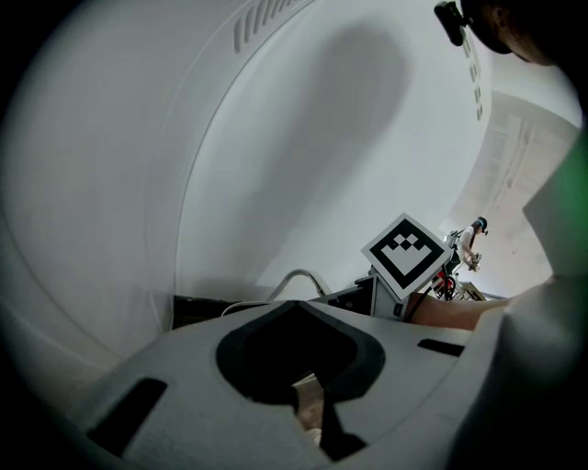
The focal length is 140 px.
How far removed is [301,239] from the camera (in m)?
0.306

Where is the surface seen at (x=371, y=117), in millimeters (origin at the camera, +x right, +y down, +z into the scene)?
(143, -214, 189)

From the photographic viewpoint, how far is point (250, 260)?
29.1cm

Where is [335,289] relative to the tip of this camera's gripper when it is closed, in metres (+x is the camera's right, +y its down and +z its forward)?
(0.172, 0.186, 0.447)

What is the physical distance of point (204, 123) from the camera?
12.6 cm

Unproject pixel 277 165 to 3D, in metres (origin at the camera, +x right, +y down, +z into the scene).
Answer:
(-0.025, -0.104, 0.196)

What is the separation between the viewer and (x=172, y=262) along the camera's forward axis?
213 mm

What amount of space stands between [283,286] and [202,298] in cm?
22.6

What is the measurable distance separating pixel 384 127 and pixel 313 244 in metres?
0.302

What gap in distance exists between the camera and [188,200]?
174mm

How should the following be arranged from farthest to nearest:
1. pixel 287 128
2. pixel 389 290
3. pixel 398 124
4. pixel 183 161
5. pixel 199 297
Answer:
pixel 199 297, pixel 398 124, pixel 287 128, pixel 183 161, pixel 389 290

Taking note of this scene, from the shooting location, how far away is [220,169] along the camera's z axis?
6.67 inches

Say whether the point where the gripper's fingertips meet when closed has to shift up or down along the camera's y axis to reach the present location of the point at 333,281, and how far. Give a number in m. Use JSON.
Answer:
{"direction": "down", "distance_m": 0.126}

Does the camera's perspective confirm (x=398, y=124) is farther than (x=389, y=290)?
Yes

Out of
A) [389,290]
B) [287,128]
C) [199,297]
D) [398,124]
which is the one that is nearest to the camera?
[389,290]

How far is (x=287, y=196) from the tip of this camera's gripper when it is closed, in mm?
172

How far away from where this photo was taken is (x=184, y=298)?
27.9 cm

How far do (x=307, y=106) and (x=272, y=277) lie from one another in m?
0.366

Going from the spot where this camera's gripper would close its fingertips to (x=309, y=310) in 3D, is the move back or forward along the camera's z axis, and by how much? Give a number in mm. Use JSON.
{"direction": "back", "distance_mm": 24}

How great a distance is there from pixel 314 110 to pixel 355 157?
4.49 inches

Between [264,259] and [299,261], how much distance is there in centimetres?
9.6

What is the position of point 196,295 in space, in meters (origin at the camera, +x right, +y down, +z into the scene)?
(-0.251, 0.158, 0.296)

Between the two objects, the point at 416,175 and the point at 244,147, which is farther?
the point at 416,175

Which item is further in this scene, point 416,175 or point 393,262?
point 416,175

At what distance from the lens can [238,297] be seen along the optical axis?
0.361 metres

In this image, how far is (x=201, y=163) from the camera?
0.155 metres

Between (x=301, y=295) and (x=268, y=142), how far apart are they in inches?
18.58
